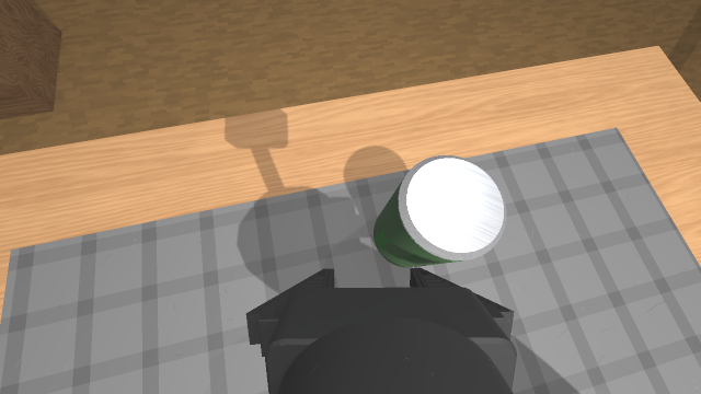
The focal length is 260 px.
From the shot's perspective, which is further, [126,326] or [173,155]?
[173,155]

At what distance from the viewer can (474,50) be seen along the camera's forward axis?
1.48 metres

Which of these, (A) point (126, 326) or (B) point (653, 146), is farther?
(B) point (653, 146)

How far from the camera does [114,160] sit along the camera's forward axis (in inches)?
10.95

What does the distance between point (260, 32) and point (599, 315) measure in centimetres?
175.4

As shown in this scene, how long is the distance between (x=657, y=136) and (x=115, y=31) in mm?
2148

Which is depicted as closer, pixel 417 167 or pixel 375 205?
pixel 417 167

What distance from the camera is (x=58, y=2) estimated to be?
4.726 feet

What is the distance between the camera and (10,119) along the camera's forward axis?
1217 millimetres

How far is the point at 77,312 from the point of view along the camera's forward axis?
9.16 inches

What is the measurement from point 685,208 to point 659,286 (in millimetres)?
105

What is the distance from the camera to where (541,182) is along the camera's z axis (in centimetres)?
29.3

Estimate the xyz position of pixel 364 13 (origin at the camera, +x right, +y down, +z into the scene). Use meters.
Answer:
(0.081, -1.087, 1.524)

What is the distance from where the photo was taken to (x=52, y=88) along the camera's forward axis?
1256 millimetres

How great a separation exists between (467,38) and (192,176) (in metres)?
1.75

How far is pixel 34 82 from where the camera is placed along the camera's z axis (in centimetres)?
117.7

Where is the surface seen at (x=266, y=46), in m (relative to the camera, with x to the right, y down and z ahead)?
(-0.462, -0.830, 1.418)
